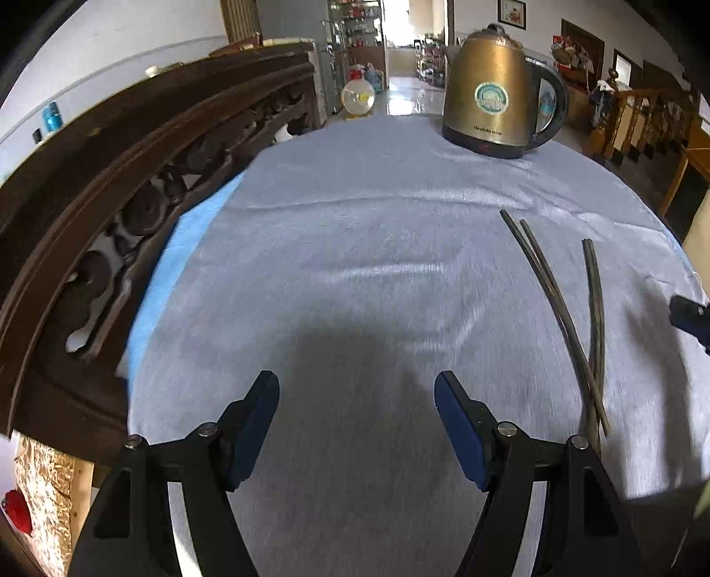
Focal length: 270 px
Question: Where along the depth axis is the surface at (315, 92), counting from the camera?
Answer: Maybe 64.3 centimeters.

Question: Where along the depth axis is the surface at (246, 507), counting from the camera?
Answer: Maybe 12.0 centimeters.

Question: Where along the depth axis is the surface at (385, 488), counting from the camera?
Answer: Maybe 12.7 centimeters.

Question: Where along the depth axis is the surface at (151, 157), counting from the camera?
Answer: Maybe 20.1 centimeters.

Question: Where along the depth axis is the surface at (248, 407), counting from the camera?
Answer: Maybe 8.7 centimeters.

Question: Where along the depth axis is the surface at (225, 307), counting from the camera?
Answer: Maybe 20.5 centimeters.

